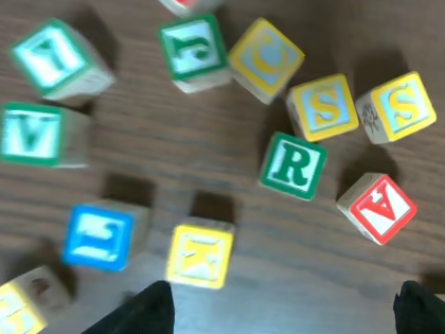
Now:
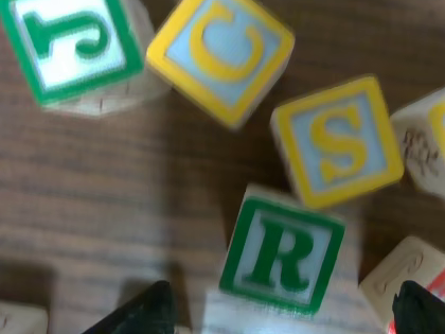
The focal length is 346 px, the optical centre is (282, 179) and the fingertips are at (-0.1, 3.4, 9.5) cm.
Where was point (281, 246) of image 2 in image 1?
[293, 159]
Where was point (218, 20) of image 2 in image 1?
[265, 43]
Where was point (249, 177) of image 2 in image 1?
[275, 129]
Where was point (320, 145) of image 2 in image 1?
[315, 107]
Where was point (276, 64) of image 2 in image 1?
[293, 67]
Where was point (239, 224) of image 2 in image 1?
[270, 149]
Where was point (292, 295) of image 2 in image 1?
[299, 187]
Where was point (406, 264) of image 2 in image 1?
[362, 183]
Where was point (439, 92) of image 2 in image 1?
[380, 85]
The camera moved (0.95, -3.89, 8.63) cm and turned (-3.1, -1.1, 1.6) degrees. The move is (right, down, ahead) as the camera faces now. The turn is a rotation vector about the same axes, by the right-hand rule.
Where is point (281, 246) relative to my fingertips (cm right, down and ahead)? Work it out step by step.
Match in image 1: (293, 159)
Lens distortion: small
Corrected for the turn = (293, 159) rotated by (3.1, 1.1, -1.6) degrees = (299, 140)
Parallax in y = 140 - 246 = -106 px
Pixels from centre = 140 - 179 = -39 px
Depth = (focal length × move down - pixels from centre × move ahead) / parallax = (346 × (-3.89) - (-39) × 8.63) / (-106) = (-1345.94 - (-336.57)) / (-106) = -1009.37 / (-106) = 9.5 cm
Right of the camera = (x - centre x) × depth / focal length = (281 - 282) × 9.5 / 346 = 0.0 cm
Down from the camera = (y - centre y) × depth / focal length = (246 - 179) × 9.5 / 346 = 1.8 cm
From the fingertips = (right, down, depth) - fingertips = (0.0, 1.8, 9.5) - (-0.1, 3.4, 9.5) = (0.1, -1.6, 0.0) cm
Would closing now pinch that exact spot? maybe
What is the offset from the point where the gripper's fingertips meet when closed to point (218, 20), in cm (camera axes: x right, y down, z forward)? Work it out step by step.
Match in image 1: (265, 43)
Lens distortion: small
Corrected for the turn = (265, 43) rotated by (3.1, 1.1, -1.6) degrees = (267, 21)
Parallax in x = 267 - 218 = 49 px
Pixels from centre = 267 - 282 = -15 px
Depth = (focal length × move right - pixels from centre × move ahead) / parallax = (346 × 0.95 - (-15) × 8.63) / 49 = (328.7 - (-129.45)) / 49 = 458.15 / 49 = 9.3 cm
Right of the camera = (x - centre x) × depth / focal length = (218 - 282) × 9.3 / 346 = -1.7 cm
Down from the camera = (y - centre y) × depth / focal length = (20 - 179) × 9.3 / 346 = -4.3 cm
From the fingertips = (right, down, depth) - fingertips = (-1.7, -4.3, 9.3) - (-0.1, 3.4, 9.5) = (-1.6, -7.7, -0.2) cm
Would closing now pinch that exact spot? no
